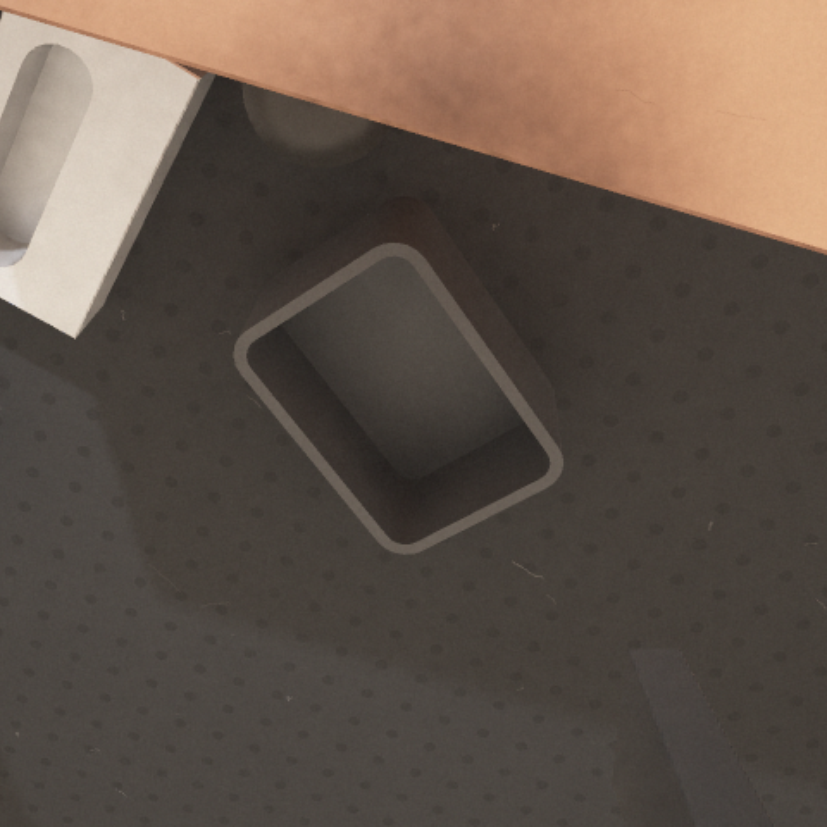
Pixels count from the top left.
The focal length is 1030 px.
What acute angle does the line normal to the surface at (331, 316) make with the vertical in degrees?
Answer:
0°
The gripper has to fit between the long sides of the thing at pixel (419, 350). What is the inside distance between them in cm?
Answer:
5cm
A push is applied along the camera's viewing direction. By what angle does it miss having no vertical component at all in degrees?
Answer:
61°
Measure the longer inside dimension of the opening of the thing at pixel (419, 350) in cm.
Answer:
8cm
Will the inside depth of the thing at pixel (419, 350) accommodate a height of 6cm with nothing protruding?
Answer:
no
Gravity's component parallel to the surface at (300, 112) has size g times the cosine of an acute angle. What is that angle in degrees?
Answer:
80°
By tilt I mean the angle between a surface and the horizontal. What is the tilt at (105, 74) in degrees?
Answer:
0°
